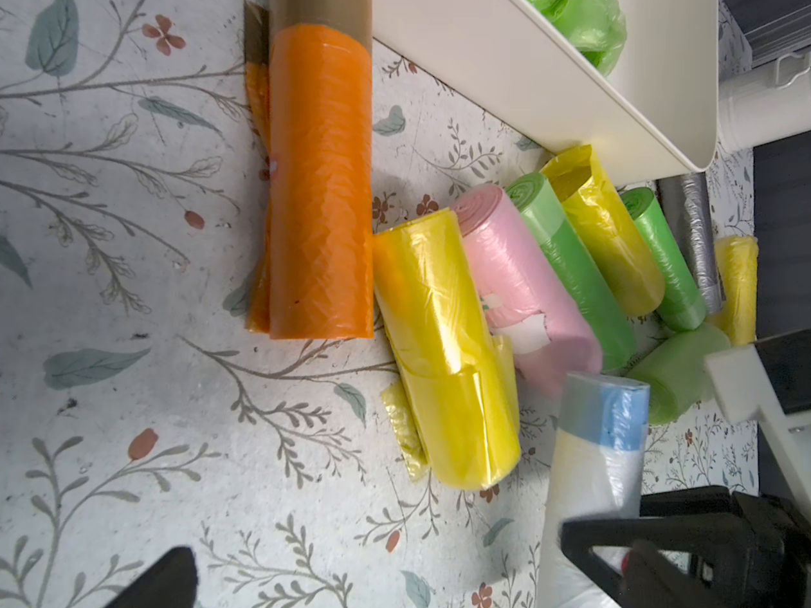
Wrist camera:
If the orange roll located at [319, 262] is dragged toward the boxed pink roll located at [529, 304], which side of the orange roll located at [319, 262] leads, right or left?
Right.
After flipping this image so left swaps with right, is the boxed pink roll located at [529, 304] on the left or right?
Left.
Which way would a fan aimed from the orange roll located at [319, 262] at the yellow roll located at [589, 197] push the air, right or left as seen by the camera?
Right.
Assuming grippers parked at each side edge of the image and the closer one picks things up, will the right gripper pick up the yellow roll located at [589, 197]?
Yes.
